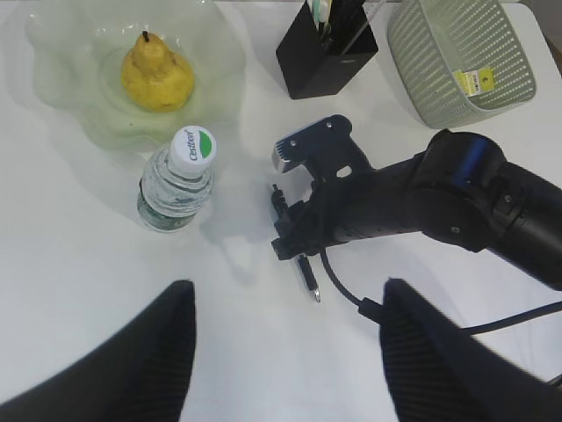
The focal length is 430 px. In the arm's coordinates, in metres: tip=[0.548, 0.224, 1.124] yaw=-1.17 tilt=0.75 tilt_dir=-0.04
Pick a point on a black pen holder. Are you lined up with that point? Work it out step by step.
Black pen holder: pixel (325, 57)
Going straight down, the gripper lands at: (153, 323)
Offset right in the image ≈ 0.148 m
Offset up in the image ≈ 0.285 m
Image right, in the arm's axes = (cos(yaw), sin(yaw)) = (cos(-1.17), sin(-1.17)) = (0.390, -0.921)
Image up, in the arm's axes = (-sin(yaw), cos(yaw)) = (0.921, 0.390)
Move = offset right × image right + offset up × image up = 0.148 × (0.390, -0.921) + 0.285 × (0.921, 0.390) = (0.320, -0.025) m
New position = tip + move = (0.548, 0.224) + (0.320, -0.025) = (0.868, 0.199) m
Distance to move = √(0.320² + (-0.025)²) = 0.321 m
Lined up (within 0.02 m)? 0.321 ≥ 0.02, so no
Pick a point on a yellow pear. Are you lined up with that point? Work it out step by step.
Yellow pear: pixel (156, 75)
Going straight down, the gripper lands at: (153, 323)
Offset right in the image ≈ -0.025 m
Offset up in the image ≈ 0.240 m
Image right, in the arm's axes = (cos(yaw), sin(yaw)) = (cos(-1.17), sin(-1.17)) = (0.390, -0.921)
Image up, in the arm's axes = (-sin(yaw), cos(yaw)) = (0.921, 0.390)
Move = offset right × image right + offset up × image up = -0.025 × (0.390, -0.921) + 0.240 × (0.921, 0.390) = (0.211, 0.117) m
New position = tip + move = (0.548, 0.224) + (0.211, 0.117) = (0.759, 0.341) m
Distance to move = √(0.211² + 0.117²) = 0.241 m
Lined up (within 0.02 m)? 0.241 ≥ 0.02, so no
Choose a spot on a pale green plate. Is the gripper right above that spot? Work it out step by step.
Pale green plate: pixel (66, 96)
Going straight down, the gripper lands at: (153, 323)
Offset right in the image ≈ -0.106 m
Offset up in the image ≈ 0.214 m
Image right, in the arm's axes = (cos(yaw), sin(yaw)) = (cos(-1.17), sin(-1.17)) = (0.390, -0.921)
Image up, in the arm's axes = (-sin(yaw), cos(yaw)) = (0.921, 0.390)
Move = offset right × image right + offset up × image up = -0.106 × (0.390, -0.921) + 0.214 × (0.921, 0.390) = (0.156, 0.181) m
New position = tip + move = (0.548, 0.224) + (0.156, 0.181) = (0.704, 0.405) m
Distance to move = √(0.156² + 0.181²) = 0.239 m
Lined up (within 0.02 m)? 0.239 ≥ 0.02, so no
